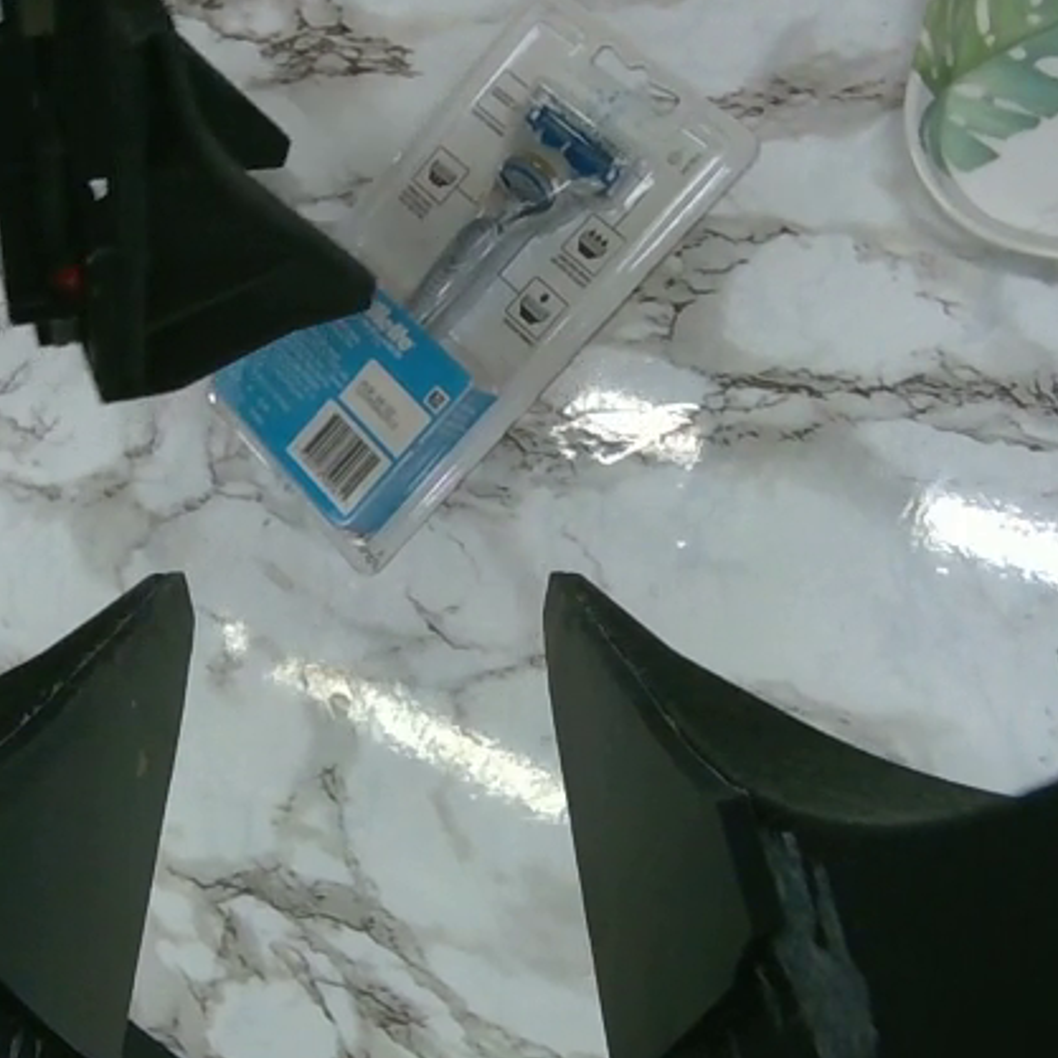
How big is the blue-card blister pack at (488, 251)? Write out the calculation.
Actual size ≈ 18.8 cm
Opposite edges: (288, 475), (656, 66)
Size in the image = √((656 - 288)² + (475 - 66)²) = 550 px
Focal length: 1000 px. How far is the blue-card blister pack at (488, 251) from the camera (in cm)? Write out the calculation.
Distance = focal length · actual size / size in the image = 1000 · 18.8 / 550 = 34.2 cm
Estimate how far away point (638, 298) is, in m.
0.330
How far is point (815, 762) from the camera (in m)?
0.078
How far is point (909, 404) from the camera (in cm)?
29.4
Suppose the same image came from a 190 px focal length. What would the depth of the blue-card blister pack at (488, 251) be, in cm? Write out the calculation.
Distance = focal length · actual size / size in the image = 190 · 18.8 / 550 = 6.5 cm
